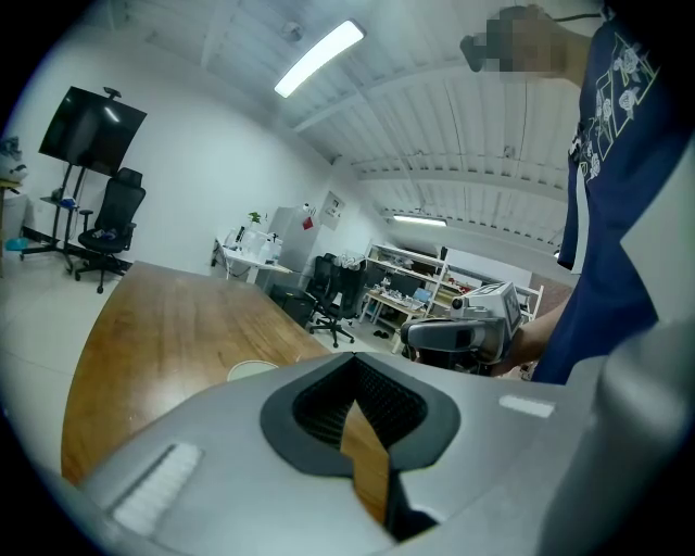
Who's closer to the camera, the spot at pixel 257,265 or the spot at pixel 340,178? the spot at pixel 257,265
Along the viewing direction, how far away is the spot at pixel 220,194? 170 centimeters
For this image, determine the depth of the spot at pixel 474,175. 178 centimeters
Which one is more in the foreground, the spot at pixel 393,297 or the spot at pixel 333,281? the spot at pixel 333,281
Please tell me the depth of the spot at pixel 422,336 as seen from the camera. 16 centimeters
